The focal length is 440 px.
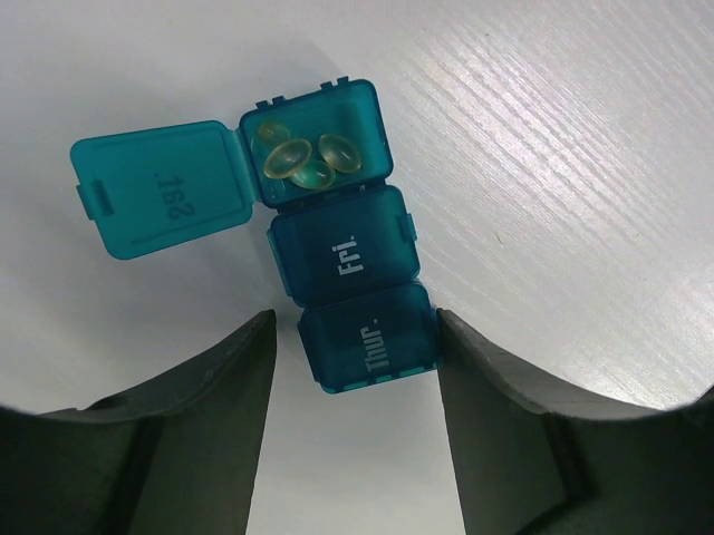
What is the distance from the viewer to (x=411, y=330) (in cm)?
12.6

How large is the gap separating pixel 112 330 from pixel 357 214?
0.316 feet

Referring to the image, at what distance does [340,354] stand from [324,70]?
8.5cm

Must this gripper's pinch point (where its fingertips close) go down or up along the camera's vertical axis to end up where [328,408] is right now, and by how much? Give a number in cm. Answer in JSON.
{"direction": "down", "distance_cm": 3.2}

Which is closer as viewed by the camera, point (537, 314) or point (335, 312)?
point (335, 312)

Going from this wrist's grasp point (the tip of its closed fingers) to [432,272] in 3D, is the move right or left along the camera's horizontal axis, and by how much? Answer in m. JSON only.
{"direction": "right", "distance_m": 0.026}

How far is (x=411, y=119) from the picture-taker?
13.5 cm

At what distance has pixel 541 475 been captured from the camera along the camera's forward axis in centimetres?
6.3

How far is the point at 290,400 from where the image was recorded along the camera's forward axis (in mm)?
155

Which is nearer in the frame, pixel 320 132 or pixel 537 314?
pixel 320 132

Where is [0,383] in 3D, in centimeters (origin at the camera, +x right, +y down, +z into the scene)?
(-12.7, 4.0, 15.2)

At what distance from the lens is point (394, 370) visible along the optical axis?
0.13 meters

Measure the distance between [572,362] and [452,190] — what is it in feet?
0.25

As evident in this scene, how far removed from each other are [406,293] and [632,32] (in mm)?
105

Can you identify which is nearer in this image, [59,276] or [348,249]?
[348,249]

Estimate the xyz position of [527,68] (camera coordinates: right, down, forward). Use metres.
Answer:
(0.051, -0.062, 0.132)

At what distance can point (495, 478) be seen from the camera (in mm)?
85

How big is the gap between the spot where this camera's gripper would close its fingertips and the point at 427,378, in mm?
33

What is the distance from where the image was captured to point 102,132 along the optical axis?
134 millimetres

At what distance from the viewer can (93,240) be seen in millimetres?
142

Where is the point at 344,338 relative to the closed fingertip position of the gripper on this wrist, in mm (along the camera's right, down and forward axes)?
(-3, 2, -23)

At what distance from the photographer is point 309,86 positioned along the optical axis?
0.13 meters

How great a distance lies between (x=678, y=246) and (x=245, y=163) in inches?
5.61

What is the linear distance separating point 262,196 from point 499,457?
0.09 meters

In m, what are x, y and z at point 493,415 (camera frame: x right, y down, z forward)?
(0.026, 0.028, 0.085)
